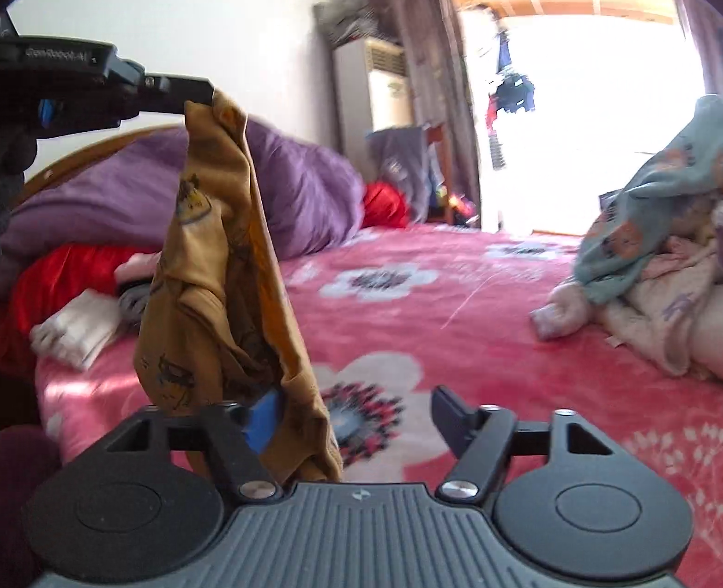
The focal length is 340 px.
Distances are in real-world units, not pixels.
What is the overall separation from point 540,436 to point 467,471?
0.030 m

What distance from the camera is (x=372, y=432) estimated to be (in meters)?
0.297

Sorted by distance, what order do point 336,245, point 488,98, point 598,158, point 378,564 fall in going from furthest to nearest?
point 598,158 → point 488,98 → point 336,245 → point 378,564

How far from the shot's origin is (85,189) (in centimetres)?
63.8

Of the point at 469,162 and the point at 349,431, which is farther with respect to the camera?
the point at 469,162

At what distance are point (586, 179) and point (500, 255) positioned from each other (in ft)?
9.518

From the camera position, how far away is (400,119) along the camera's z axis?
2.097 m

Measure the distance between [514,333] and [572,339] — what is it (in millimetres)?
82

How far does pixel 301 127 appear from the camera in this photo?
1.947 meters

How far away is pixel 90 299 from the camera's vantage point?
575 mm

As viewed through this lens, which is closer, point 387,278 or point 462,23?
point 387,278

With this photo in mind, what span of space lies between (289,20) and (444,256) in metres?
1.987

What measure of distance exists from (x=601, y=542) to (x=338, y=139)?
2441mm

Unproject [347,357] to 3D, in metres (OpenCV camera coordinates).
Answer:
(-0.017, 0.078, 0.422)

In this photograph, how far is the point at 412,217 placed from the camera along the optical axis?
1595 millimetres

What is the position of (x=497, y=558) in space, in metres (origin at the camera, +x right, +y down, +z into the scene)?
(0.021, 0.039, 0.037)

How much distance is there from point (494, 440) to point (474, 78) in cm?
251.8

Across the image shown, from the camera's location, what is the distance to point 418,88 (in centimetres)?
209.0

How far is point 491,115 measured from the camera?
7.624 feet

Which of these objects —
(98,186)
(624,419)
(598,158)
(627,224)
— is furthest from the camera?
(598,158)

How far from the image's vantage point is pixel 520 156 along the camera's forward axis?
3107mm

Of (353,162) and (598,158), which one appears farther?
(598,158)

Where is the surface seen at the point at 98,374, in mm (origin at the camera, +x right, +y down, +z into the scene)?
(-424, 125, 423)
